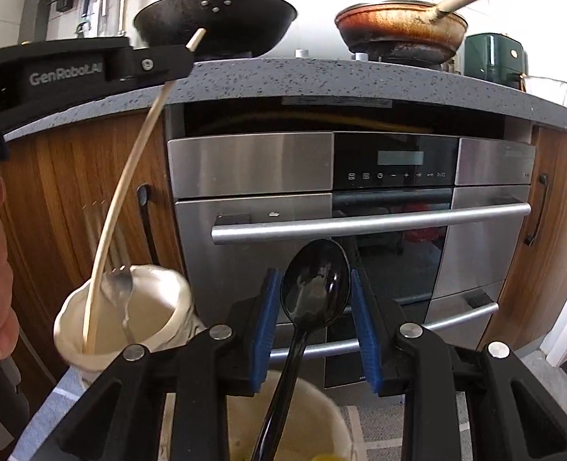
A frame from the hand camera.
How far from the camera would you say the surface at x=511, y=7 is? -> About 22.4 in.
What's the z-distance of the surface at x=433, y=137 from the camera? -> About 13.4 in.
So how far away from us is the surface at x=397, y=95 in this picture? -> About 11.3 in.
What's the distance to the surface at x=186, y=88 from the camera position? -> About 10.5 in.
